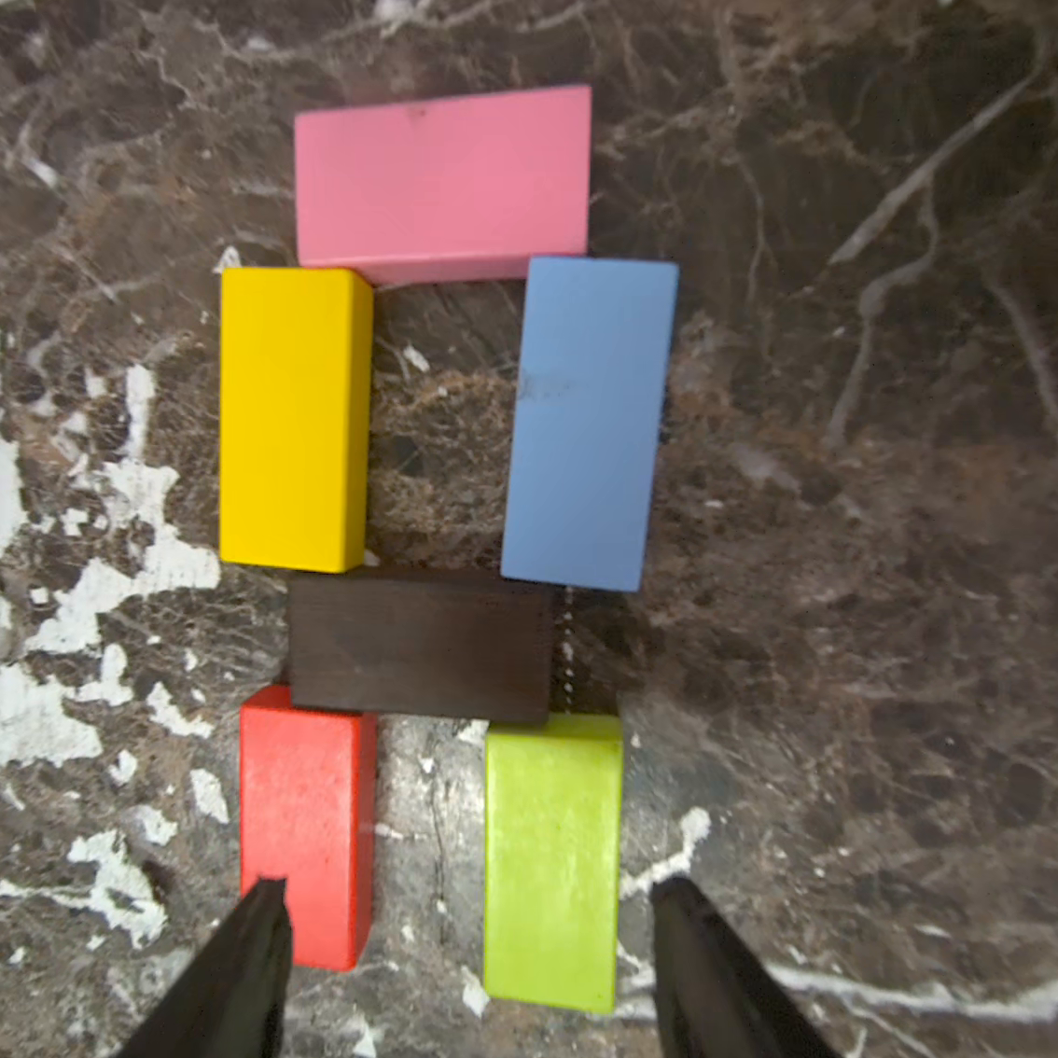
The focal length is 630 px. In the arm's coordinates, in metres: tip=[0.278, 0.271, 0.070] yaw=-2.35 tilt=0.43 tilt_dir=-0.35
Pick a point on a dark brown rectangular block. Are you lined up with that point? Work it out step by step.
Dark brown rectangular block: at (402, 640)
Where the gripper would land: (508, 789)
Error right in the image ≈ -0.024 m
Error up in the image ≈ 0.030 m
Image right, in the arm's axes = (cos(yaw), sin(yaw)) = (cos(-2.35), sin(-2.35)) = (-0.703, -0.711)
Image up, in the arm's axes = (-sin(yaw), cos(yaw)) = (0.711, -0.703)
Move = error right * image right + error up * image up = -0.024 * (-0.703, -0.711) + 0.030 * (0.711, -0.703) = (0.038, -0.004) m
Goal = tip + move = (0.278, 0.271) + (0.038, -0.004) = (0.316, 0.267) m
Distance to move = sqrt(0.038^2 + (-0.004)^2) = 0.038 m
Lined up (within 0.02 m)? 0.038 >= 0.02, so no
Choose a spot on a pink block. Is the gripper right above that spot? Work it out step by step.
Pink block: at (439, 189)
Where the gripper would land: (508, 789)
Error right in the image ≈ -0.015 m
Error up in the image ≈ 0.116 m
Image right, in the arm's axes = (cos(yaw), sin(yaw)) = (cos(-2.35), sin(-2.35)) = (-0.703, -0.711)
Image up, in the arm's axes = (-sin(yaw), cos(yaw)) = (0.711, -0.703)
Move = error right * image right + error up * image up = -0.015 * (-0.703, -0.711) + 0.116 * (0.711, -0.703) = (0.093, -0.071) m
Goal = tip + move = (0.278, 0.271) + (0.093, -0.071) = (0.371, 0.200) m
Distance to move = sqrt(0.093^2 + (-0.071)^2) = 0.117 m
Lined up (within 0.02 m)? 0.117 >= 0.02, so no
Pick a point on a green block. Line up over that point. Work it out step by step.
Green block: at (558, 764)
Where the gripper would land: (508, 789)
Error right in the image ≈ 0.011 m
Error up in the image ≈ 0.006 m
Image right, in the arm's axes = (cos(yaw), sin(yaw)) = (cos(-2.35), sin(-2.35)) = (-0.703, -0.711)
Image up, in the arm's axes = (-sin(yaw), cos(yaw)) = (0.711, -0.703)
Move = error right * image right + error up * image up = 0.011 * (-0.703, -0.711) + 0.006 * (0.711, -0.703) = (-0.003, -0.012) m
Goal = tip + move = (0.278, 0.271) + (-0.003, -0.012) = (0.275, 0.259) m
Distance to move = sqrt((-0.003)^2 + (-0.012)^2) = 0.012 m
Lined up already (within 0.02 m)? 0.012 < 0.02, so yes
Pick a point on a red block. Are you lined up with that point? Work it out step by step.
Red block: at (302, 753)
Where the gripper would land: (508, 789)
Error right in the image ≈ -0.047 m
Error up in the image ≈ 0.004 m
Image right, in the arm's axes = (cos(yaw), sin(yaw)) = (cos(-2.35), sin(-2.35)) = (-0.703, -0.711)
Image up, in the arm's axes = (-sin(yaw), cos(yaw)) = (0.711, -0.703)
Move = error right * image right + error up * image up = -0.047 * (-0.703, -0.711) + 0.004 * (0.711, -0.703) = (0.036, 0.031) m
Goal = tip + move = (0.278, 0.271) + (0.036, 0.031) = (0.314, 0.302) m
Distance to move = sqrt(0.036^2 + 0.031^2) = 0.048 m
Lined up (within 0.02 m)? 0.048 >= 0.02, so no
